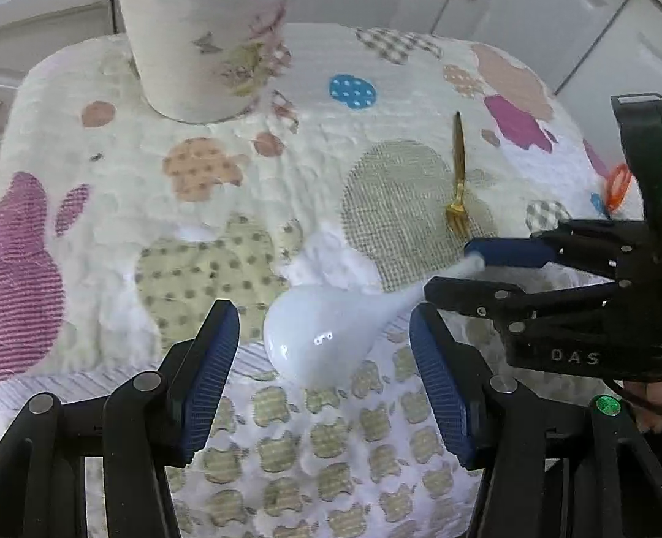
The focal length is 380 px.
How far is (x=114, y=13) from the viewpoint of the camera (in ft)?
0.971

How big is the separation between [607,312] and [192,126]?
0.256 meters

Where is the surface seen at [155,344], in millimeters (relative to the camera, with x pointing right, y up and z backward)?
(-84, -39, -168)

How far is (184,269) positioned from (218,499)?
118 mm

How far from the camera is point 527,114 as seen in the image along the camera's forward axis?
346mm

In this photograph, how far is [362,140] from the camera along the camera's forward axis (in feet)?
0.850

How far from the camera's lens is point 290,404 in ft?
0.575

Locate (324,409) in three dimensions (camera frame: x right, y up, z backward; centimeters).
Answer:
(-0.3, -7.0, -17.9)

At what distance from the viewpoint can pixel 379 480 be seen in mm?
169

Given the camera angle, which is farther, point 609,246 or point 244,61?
point 244,61

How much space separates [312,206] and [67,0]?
0.344m

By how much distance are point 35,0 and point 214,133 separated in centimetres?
28.3

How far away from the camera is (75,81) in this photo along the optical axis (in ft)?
0.697

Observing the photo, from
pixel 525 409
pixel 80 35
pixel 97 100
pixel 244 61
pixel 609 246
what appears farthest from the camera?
pixel 80 35

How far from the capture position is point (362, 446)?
0.175 m

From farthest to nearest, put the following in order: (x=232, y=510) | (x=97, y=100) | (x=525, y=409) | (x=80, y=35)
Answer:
(x=80, y=35)
(x=97, y=100)
(x=232, y=510)
(x=525, y=409)

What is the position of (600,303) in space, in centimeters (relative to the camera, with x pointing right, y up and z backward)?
(11.8, -1.9, -13.6)

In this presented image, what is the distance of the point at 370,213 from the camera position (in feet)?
0.765

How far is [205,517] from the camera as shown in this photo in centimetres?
14.1

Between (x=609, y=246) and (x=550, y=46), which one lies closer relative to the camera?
(x=609, y=246)

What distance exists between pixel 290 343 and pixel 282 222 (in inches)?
2.86

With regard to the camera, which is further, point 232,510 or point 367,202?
point 367,202

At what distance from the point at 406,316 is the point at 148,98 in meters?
0.220
